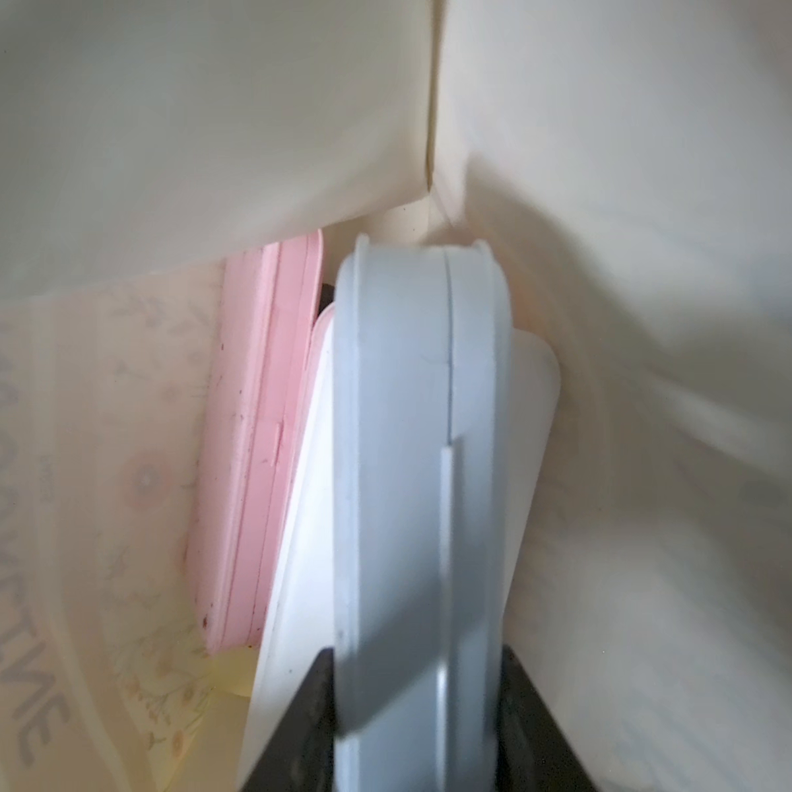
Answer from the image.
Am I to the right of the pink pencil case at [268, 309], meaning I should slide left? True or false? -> True
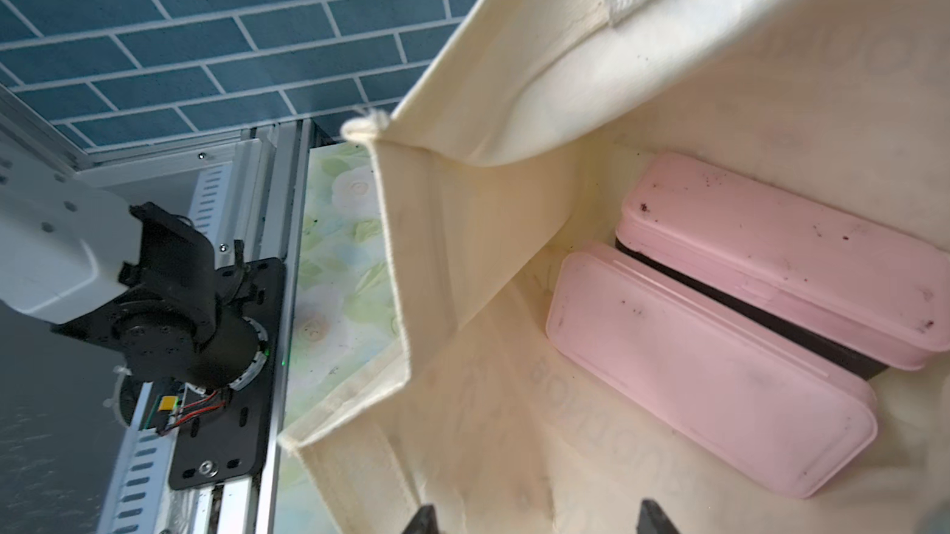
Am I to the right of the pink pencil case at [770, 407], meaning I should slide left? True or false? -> False
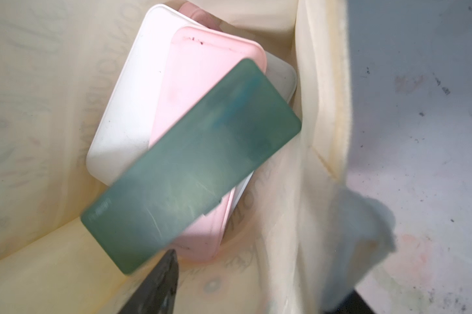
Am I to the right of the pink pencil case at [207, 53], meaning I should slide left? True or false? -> True
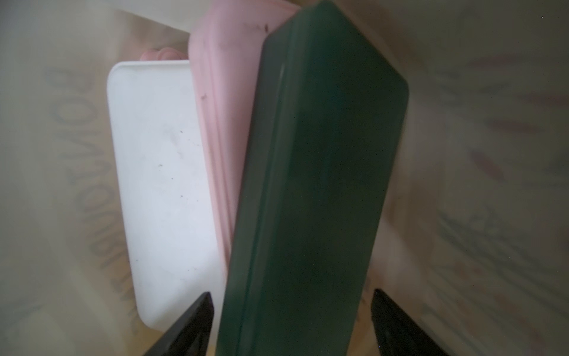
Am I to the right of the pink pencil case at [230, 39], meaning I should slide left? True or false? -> True
